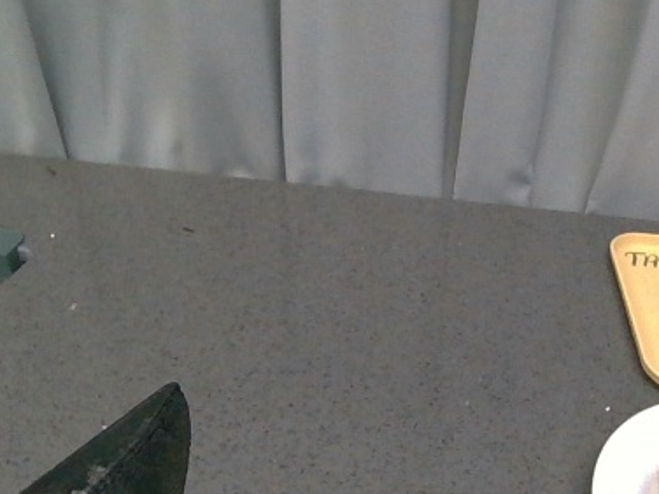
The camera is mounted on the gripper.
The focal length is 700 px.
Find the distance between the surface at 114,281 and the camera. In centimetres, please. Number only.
62.4
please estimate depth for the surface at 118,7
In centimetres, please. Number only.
74.4
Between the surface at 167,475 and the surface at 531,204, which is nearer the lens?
surface at 167,475
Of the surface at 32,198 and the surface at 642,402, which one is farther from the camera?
surface at 32,198
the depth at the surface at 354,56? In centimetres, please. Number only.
69.2
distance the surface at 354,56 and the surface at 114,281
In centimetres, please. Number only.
30.7
